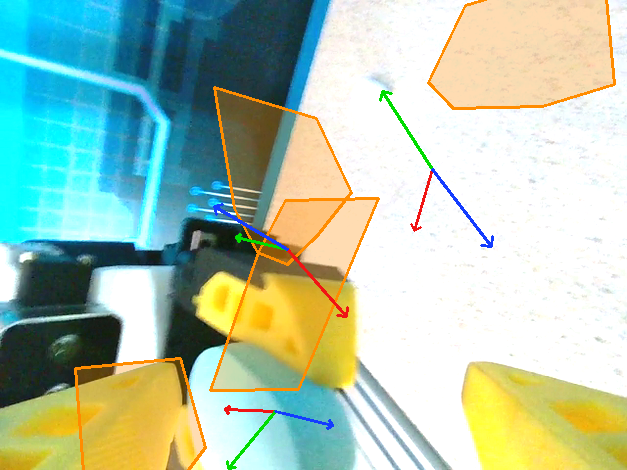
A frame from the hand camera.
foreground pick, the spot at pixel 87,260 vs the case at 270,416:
the case at 270,416
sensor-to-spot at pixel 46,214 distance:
64 cm
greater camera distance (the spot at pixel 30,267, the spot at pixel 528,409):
the spot at pixel 30,267
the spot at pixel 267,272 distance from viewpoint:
12 cm
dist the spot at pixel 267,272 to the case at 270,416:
4 cm
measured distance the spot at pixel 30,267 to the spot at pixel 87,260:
2 cm
